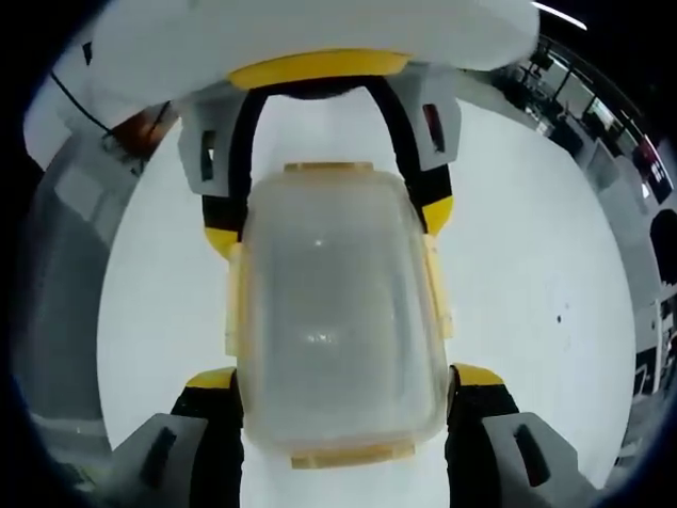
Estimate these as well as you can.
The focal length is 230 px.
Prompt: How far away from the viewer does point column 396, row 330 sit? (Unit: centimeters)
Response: The depth is 13.8cm.

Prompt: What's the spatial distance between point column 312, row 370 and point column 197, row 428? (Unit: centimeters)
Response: Best guess: 9.0cm.

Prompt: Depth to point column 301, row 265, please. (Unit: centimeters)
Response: 15.6cm.

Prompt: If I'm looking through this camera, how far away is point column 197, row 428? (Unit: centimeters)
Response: About 4.6cm.

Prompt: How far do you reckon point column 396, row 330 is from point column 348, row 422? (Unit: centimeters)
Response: Roughly 6.9cm.

